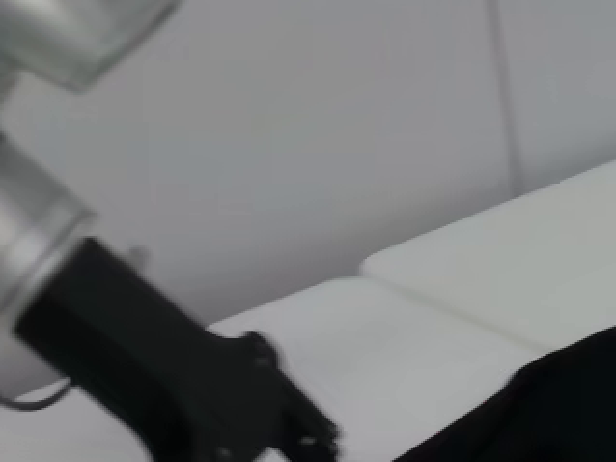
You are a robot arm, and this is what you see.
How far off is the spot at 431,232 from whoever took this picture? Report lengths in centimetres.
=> 91.2
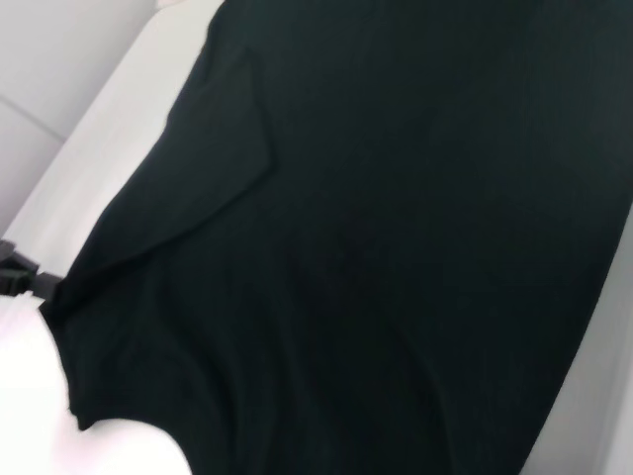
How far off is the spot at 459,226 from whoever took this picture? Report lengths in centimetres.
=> 30.0
